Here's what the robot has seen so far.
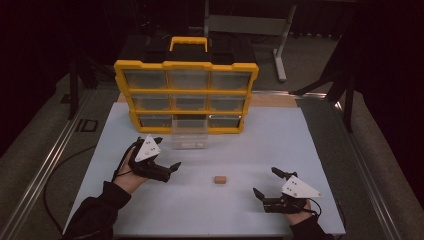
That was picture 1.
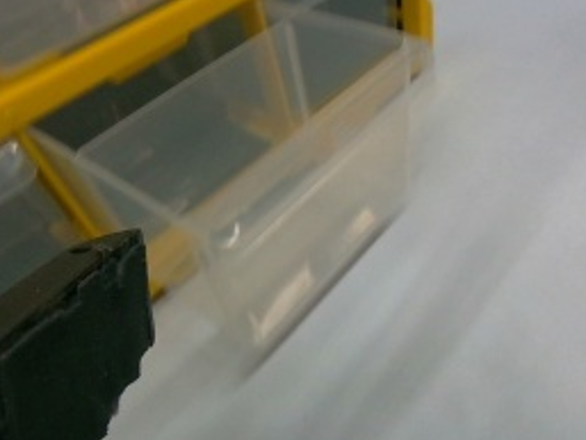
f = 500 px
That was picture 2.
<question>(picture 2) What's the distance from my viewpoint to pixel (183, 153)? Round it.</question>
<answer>approximately 10 inches</answer>
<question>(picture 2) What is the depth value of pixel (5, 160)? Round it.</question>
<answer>approximately 7 inches</answer>
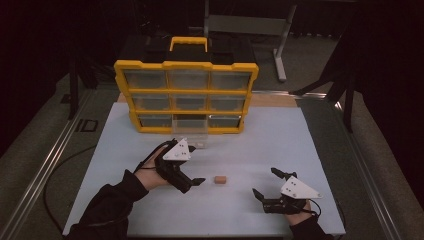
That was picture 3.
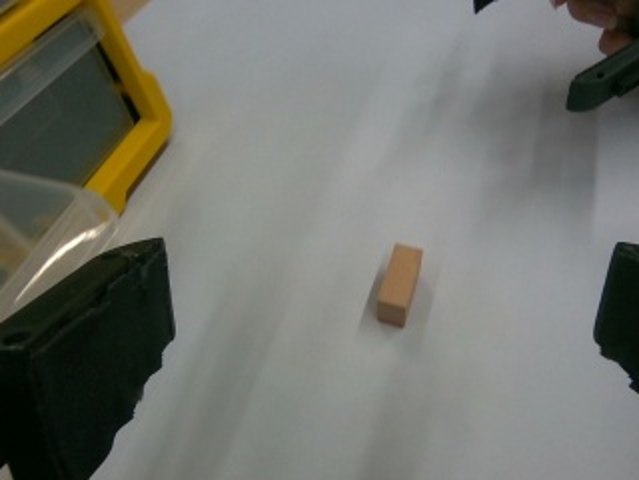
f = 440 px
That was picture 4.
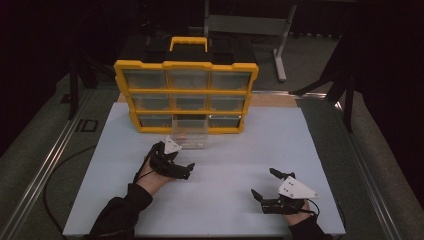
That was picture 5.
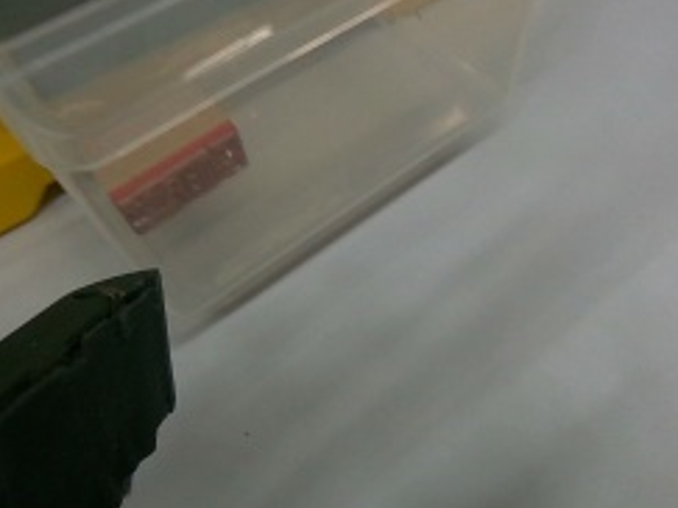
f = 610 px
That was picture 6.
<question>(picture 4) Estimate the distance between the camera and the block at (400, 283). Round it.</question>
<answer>approximately 8 inches</answer>
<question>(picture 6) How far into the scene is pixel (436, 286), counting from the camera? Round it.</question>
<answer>approximately 7 inches</answer>
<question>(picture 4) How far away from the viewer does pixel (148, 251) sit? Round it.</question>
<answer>approximately 3 inches</answer>
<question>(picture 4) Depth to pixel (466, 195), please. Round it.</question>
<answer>approximately 11 inches</answer>
